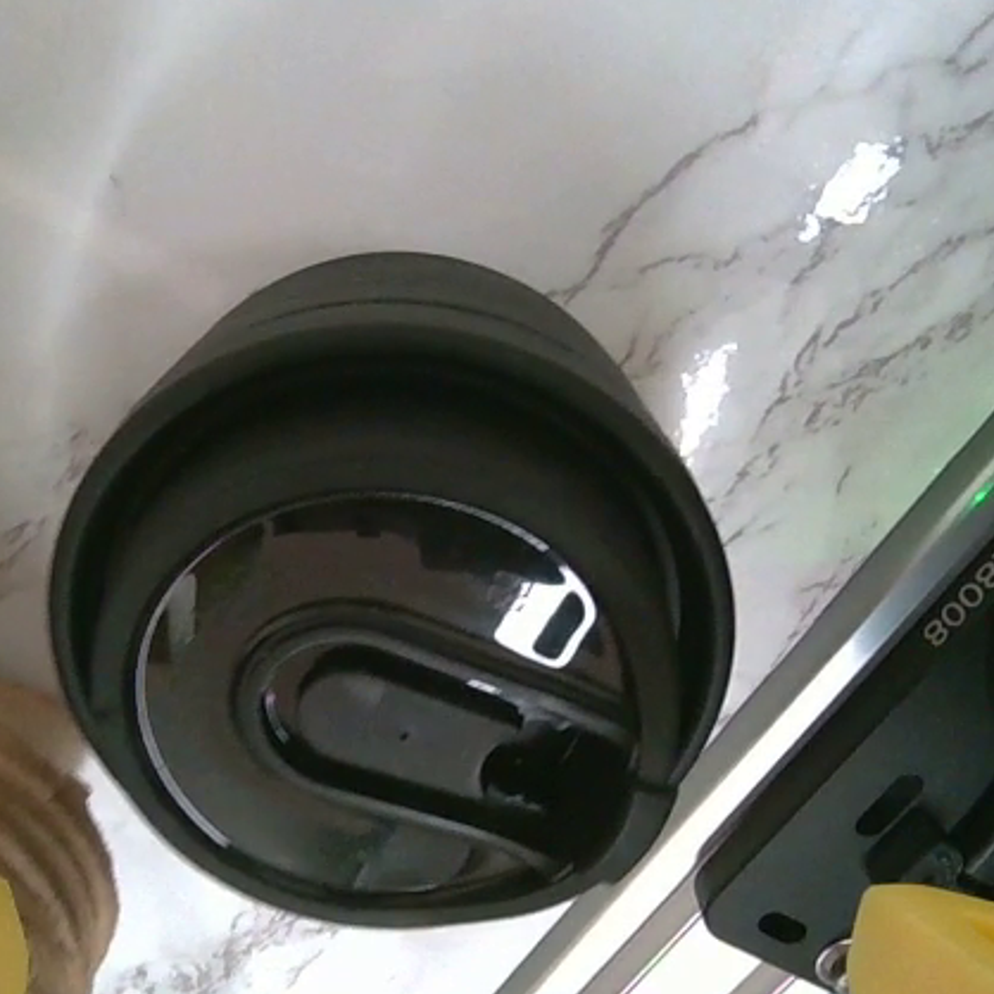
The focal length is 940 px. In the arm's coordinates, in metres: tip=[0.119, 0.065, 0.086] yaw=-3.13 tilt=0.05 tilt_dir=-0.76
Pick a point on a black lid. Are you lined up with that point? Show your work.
Black lid: at (393, 617)
Spot straight below the gripper: (444, 782)
Offset right in the image ~ -0.006 m
Offset up in the image ~ 0.023 m
Image right, in the arm's axes = (cos(yaw), sin(yaw)) = (cos(-3.13), sin(-3.13)) = (-1.000, -0.012)
Image up, in the arm's axes = (-sin(yaw), cos(yaw)) = (0.012, -1.000)
Move = offset right * image right + offset up * image up = -0.006 * (-1.000, -0.012) + 0.023 * (0.012, -1.000) = (0.006, -0.023) m
Goal = tip + move = (0.119, 0.065) + (0.006, -0.023) = (0.125, 0.042) m
Distance to move = sqrt(0.006**2 + (-0.023)**2) = 0.024 m
Lined up (within 0.02 m)? 0.024 >= 0.02, so no
